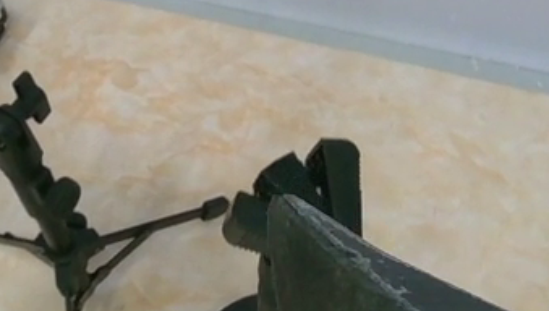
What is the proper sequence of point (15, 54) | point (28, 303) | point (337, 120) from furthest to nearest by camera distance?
point (15, 54)
point (337, 120)
point (28, 303)

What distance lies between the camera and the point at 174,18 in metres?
0.61

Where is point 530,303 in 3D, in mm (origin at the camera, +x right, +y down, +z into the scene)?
(148, 88, 471)

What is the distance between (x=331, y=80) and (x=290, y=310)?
0.44 metres

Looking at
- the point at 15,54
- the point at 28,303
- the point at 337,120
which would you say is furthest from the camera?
the point at 15,54

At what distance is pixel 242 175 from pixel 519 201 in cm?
18.2

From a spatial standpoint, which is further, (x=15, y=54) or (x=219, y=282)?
(x=15, y=54)

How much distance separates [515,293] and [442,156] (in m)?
0.10

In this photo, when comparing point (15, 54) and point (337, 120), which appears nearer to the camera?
point (337, 120)

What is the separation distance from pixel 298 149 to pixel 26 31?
0.27m

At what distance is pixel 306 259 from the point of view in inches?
4.96

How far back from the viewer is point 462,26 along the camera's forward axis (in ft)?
1.93

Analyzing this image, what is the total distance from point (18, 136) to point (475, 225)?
12.36 inches

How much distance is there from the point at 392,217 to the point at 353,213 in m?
0.26

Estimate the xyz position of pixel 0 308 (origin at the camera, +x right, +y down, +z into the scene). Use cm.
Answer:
(-18.5, 10.6, 45.7)

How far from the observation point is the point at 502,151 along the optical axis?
1.750 feet

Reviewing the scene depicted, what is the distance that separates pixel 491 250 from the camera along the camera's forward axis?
49.1 cm

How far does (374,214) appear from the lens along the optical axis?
50.4 centimetres

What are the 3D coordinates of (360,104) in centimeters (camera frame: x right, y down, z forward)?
(6.1, -3.9, 55.7)

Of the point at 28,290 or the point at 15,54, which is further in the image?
the point at 15,54

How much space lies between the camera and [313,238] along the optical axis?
0.12 meters

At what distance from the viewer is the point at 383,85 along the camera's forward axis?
56.7 cm

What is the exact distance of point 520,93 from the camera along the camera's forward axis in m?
0.56
